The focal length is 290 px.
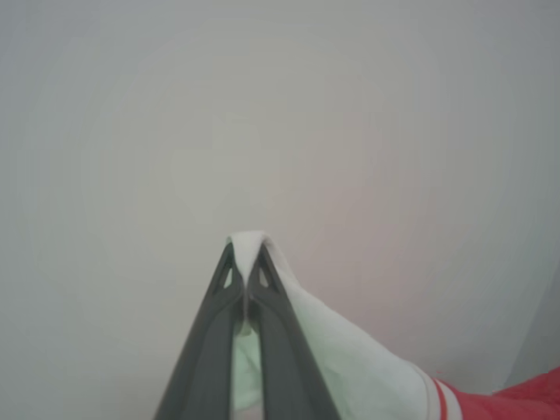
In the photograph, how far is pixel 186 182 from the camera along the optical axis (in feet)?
0.893

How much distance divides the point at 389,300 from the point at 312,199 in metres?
0.169

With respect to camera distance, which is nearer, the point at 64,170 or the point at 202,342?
the point at 202,342

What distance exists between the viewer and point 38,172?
236 millimetres

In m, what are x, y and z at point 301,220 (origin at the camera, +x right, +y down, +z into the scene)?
(0.020, 0.010, 0.289)

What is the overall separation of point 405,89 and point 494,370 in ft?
1.584

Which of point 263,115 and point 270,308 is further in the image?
point 263,115

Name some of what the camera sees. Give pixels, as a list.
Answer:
- garment [360,361]

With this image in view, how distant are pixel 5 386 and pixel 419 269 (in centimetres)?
46.6

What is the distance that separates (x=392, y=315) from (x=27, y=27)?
1.590ft

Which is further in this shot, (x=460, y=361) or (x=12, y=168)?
(x=460, y=361)

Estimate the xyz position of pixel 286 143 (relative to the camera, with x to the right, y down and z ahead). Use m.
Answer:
(0.006, -0.063, 0.279)

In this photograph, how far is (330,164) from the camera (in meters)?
0.295

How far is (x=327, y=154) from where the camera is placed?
291mm

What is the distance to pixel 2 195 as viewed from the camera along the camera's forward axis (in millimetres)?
221

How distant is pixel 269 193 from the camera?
278 millimetres

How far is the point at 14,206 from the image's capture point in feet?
0.724

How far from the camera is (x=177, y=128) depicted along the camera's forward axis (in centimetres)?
27.2
